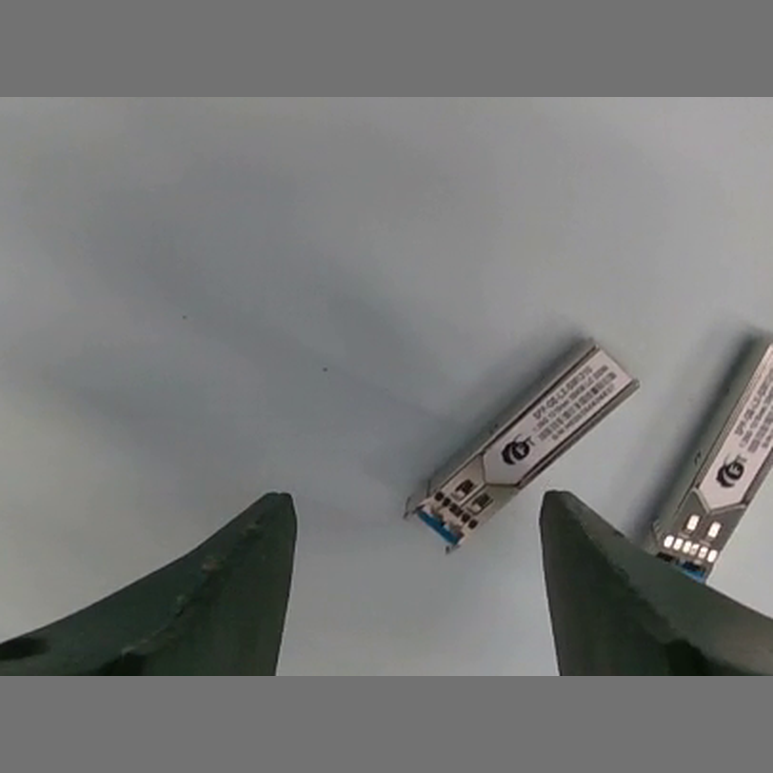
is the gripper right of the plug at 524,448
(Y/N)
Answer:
N.
